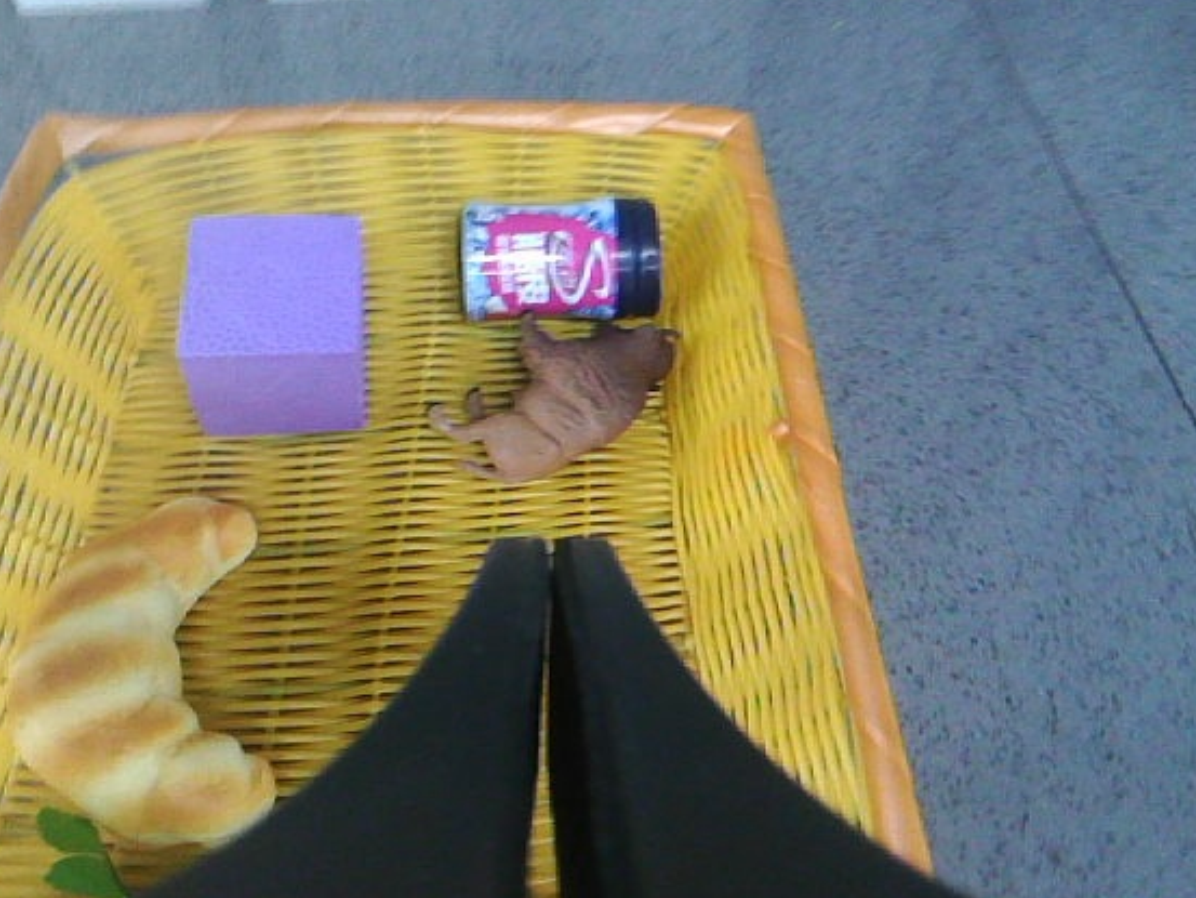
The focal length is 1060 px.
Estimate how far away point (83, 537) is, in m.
0.382
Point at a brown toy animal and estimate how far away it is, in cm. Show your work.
Position in the image: (587, 392)
Edge pixels: (474, 470), (622, 329)
Apparent size = sqrt((622 - 474)**2 + (470 - 329)**2) = 204 px
Physical size ~ 7.8 cm
Distance = focal length * physical size / apparent size = 1060 * 7.8 / 204 = 40.5 cm
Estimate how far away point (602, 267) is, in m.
0.411
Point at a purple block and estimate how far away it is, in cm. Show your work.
Position in the image: (269, 345)
Edge pixels: (268, 216), (273, 432)
Apparent size = sqrt((273 - 268)**2 + (432 - 216)**2) = 216 px
Physical size ~ 8.0 cm
Distance = focal length * physical size / apparent size = 1060 * 8.0 / 216 = 39.3 cm
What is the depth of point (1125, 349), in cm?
44.7
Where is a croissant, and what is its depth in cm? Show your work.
Position in the image: (107, 730)
Edge pixels: (126, 528), (148, 844)
Apparent size = sqrt((148 - 126)**2 + (844 - 528)**2) = 317 px
Physical size ~ 9.7 cm
Distance = focal length * physical size / apparent size = 1060 * 9.7 / 317 = 32.4 cm
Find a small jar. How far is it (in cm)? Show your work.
Position in the image: (567, 258)
Edge pixels: (461, 258), (660, 258)
Apparent size = 660 - 461 = 199 px
Physical size ~ 7.7 cm
Distance = focal length * physical size / apparent size = 1060 * 7.7 / 199 = 41.0 cm
